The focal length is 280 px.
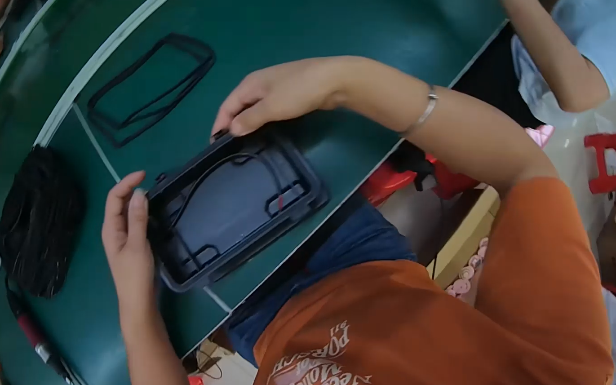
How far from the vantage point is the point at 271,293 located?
47.6cm

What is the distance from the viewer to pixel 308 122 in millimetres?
298

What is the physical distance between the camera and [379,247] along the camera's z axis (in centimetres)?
47.1

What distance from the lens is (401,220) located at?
1030 mm

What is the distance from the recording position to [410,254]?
0.493 metres

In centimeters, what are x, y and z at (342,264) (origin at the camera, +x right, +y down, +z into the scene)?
(6.0, 12.4, 46.1)

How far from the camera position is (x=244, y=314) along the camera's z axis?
473mm

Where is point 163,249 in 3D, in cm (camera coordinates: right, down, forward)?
(-15.3, 6.1, 26.0)

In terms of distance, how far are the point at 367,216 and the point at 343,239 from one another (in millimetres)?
71

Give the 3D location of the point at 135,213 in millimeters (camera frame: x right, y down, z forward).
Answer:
(-166, 21, 228)

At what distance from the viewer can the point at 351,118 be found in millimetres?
305

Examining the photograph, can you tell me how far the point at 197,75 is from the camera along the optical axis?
0.991 ft

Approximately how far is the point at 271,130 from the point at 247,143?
0.102 ft

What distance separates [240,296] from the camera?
0.300m
